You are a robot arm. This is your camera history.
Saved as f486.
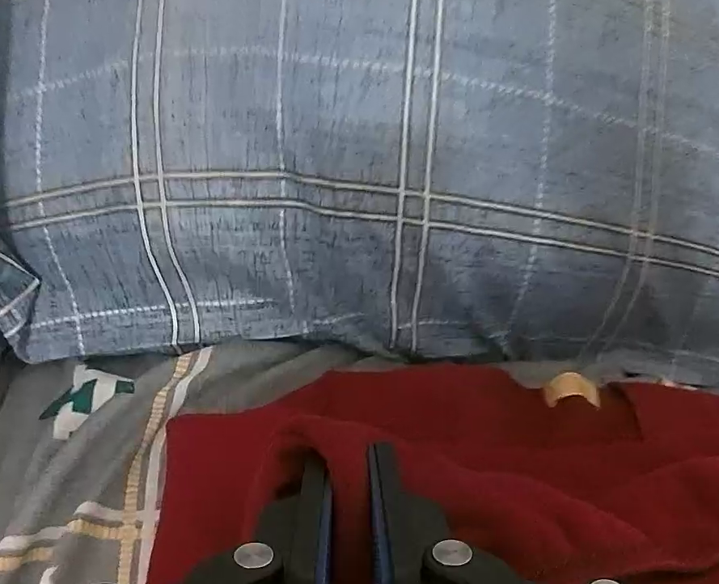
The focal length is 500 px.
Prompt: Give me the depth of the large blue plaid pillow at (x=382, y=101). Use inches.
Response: Roughly 10.6 in.

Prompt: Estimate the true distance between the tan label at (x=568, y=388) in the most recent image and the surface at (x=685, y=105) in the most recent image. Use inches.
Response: Roughly 8.2 in.

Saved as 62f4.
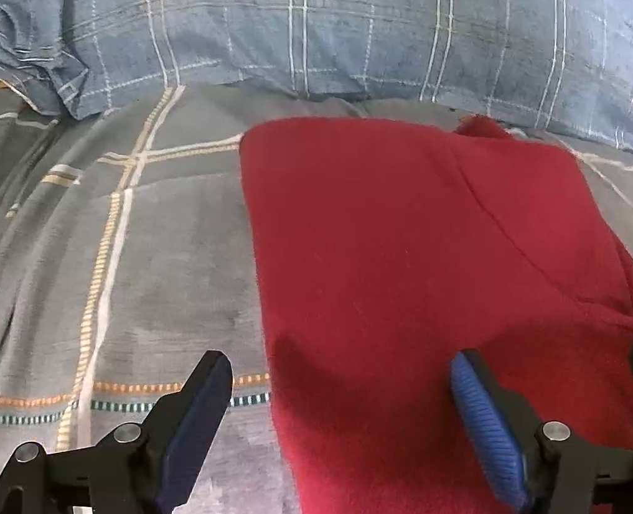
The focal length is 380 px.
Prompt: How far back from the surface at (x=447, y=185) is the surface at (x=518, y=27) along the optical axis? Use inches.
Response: Roughly 6.4 in.

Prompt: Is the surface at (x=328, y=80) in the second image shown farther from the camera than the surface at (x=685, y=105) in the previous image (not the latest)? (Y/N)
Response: Y.

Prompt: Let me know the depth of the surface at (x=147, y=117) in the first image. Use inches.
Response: Roughly 10.1 in.

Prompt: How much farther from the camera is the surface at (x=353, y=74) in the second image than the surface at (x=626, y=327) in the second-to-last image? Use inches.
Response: 2.6 in.

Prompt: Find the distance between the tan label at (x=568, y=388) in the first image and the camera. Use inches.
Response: Roughly 11.7 in.

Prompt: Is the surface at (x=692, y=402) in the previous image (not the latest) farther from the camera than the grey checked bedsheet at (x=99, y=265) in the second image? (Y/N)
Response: Y.

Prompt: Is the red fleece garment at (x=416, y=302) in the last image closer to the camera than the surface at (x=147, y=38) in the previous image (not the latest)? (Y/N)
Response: Y.

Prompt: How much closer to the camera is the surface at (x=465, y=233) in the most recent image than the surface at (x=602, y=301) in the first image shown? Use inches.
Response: 6.0 in.

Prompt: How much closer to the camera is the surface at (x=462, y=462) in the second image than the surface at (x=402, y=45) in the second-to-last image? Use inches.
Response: 6.2 in.

